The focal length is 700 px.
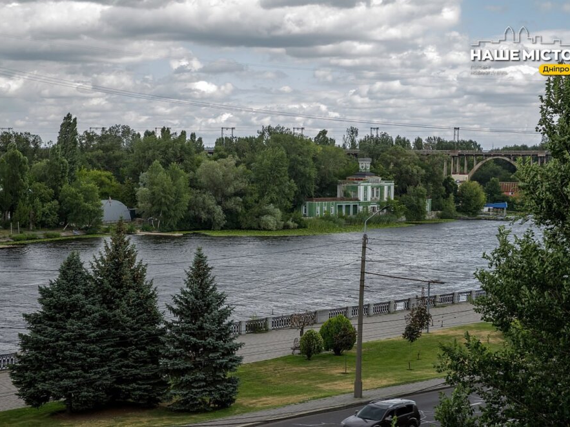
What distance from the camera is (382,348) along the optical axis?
32608 millimetres

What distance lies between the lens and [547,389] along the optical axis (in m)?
10.8

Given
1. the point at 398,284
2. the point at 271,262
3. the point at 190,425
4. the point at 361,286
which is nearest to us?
the point at 190,425

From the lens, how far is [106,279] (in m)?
23.9

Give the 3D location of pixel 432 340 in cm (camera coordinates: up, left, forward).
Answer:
(-615, -713, 3363)

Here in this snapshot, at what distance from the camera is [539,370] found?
36.0ft

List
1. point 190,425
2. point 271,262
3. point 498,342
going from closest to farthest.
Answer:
point 190,425
point 498,342
point 271,262

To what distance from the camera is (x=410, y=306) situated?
41972 millimetres

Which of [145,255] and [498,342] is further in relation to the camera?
[145,255]

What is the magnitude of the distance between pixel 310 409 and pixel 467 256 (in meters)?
51.9

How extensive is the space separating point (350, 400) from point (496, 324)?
1238 cm

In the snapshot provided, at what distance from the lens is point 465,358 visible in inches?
453

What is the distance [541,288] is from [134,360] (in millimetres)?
16154

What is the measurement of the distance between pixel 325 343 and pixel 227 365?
31.0 feet

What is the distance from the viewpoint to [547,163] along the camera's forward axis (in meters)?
11.1

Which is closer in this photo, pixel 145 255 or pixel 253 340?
pixel 253 340

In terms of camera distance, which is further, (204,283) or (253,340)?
(253,340)

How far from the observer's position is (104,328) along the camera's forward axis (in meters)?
23.4

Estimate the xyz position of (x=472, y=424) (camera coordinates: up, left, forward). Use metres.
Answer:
(-3.42, -3.05, 11.32)

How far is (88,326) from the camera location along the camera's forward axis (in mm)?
22883

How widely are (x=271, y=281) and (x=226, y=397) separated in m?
31.3

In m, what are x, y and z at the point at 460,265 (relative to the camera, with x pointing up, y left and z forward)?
(-4.82, -16.27, 64.63)

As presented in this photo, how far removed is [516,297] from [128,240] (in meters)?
16.1
